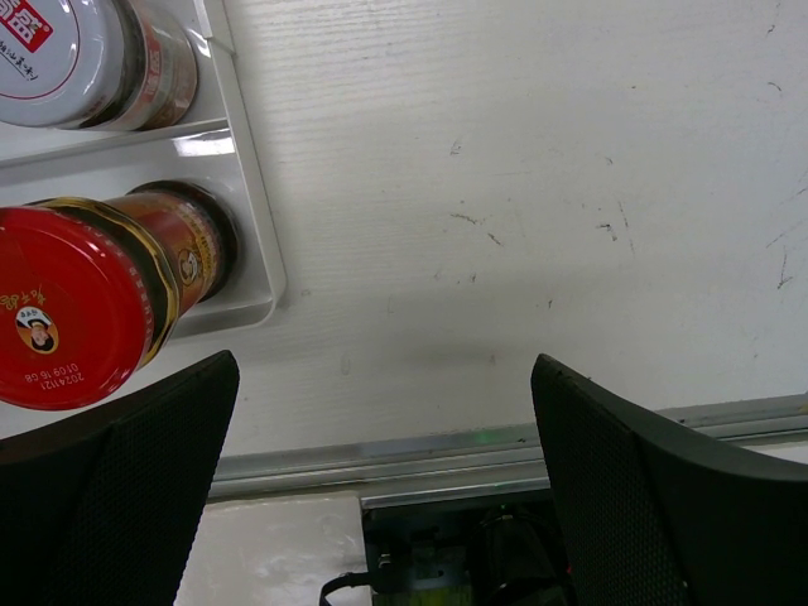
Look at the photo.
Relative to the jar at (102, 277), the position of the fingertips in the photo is lower.
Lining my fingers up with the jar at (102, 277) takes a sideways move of 83 millimeters left.
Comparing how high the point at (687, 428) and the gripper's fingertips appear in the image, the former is lower.
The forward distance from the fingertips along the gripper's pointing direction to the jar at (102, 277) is 17 millimeters.
